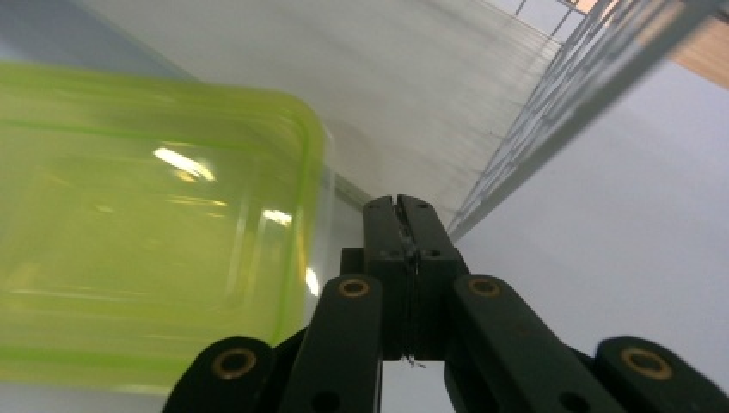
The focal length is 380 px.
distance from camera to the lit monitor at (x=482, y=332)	Not in the image
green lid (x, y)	(x=147, y=233)
